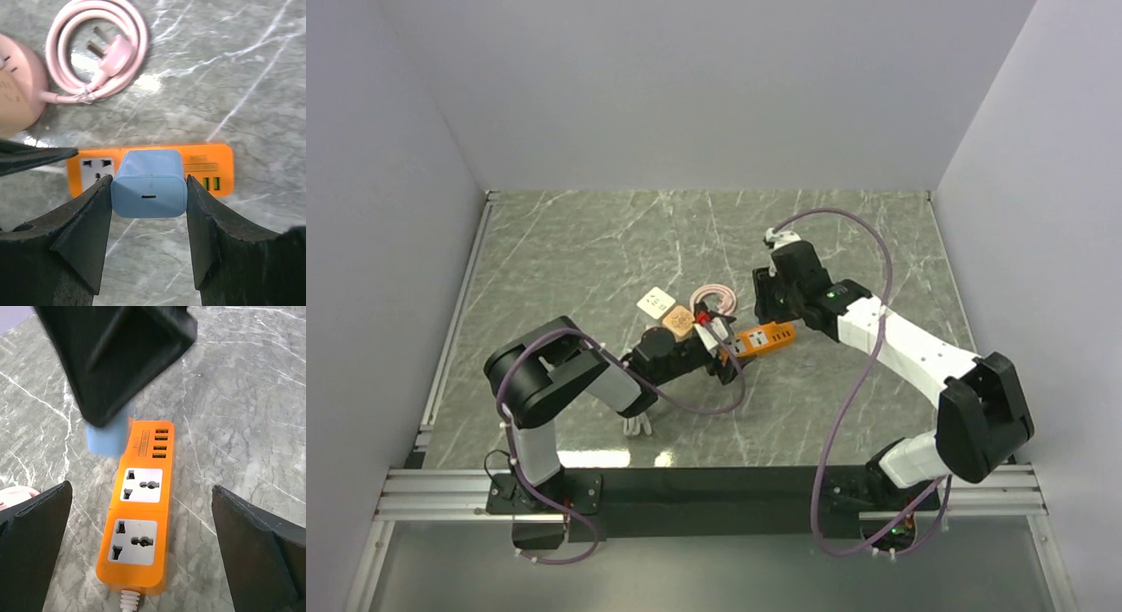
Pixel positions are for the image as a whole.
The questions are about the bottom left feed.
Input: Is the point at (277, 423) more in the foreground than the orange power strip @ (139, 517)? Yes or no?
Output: no
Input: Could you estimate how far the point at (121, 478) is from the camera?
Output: The camera is 223 millimeters from the point at (121, 478).
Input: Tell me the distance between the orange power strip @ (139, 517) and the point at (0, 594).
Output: Around 124 millimeters.
